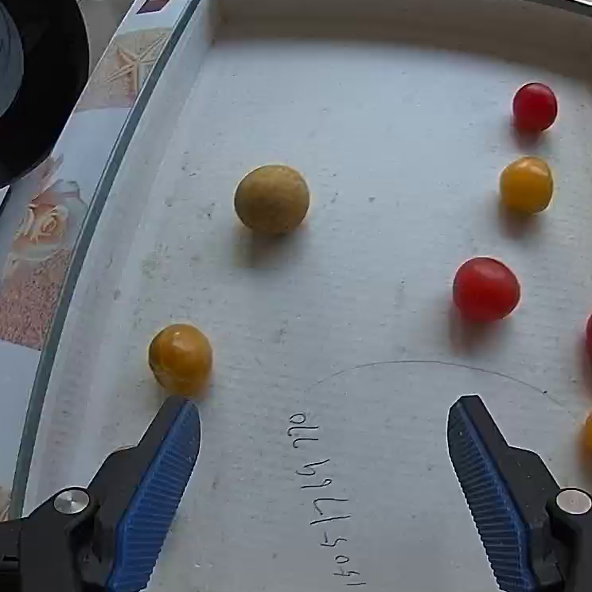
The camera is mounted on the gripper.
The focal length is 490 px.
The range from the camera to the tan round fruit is 6.7 in.
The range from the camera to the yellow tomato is 6.0 in.
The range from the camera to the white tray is 8.6 in.
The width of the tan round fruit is 1.1 in.
